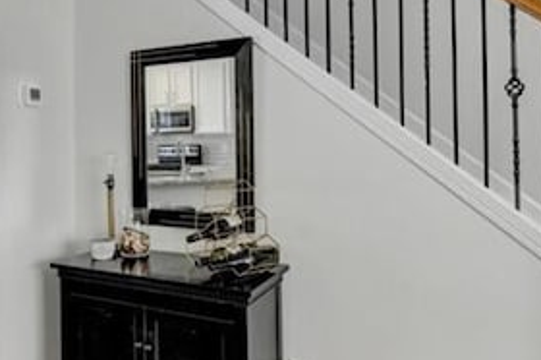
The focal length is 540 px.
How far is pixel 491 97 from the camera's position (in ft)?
9.69

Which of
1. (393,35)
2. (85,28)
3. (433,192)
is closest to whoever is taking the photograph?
(433,192)

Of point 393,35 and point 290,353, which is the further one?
point 393,35

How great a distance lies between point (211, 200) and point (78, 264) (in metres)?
0.65

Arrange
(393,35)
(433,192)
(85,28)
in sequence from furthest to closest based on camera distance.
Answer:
(393,35)
(85,28)
(433,192)

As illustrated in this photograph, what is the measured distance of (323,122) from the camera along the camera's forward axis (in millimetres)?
2227

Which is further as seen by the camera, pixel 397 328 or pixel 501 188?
pixel 501 188

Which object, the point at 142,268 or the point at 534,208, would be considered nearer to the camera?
the point at 142,268

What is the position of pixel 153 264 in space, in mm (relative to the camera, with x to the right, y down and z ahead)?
(-509, 356, 2272)

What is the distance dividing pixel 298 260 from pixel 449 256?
545 mm

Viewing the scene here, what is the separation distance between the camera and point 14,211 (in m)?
2.27

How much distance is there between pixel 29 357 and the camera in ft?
7.95

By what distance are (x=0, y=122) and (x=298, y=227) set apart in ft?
4.49

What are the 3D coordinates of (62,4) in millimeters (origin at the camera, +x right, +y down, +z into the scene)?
(-1064, -899, 2537)

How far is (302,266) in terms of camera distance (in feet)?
7.58

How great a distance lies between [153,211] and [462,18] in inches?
72.2

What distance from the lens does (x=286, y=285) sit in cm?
233

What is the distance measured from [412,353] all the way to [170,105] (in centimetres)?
138

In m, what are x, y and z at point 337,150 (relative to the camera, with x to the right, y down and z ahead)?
(0.24, -0.13, 2.22)

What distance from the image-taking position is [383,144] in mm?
2162

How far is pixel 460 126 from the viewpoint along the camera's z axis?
9.89 ft

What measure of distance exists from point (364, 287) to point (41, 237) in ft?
4.77

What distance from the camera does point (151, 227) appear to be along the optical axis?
100 inches
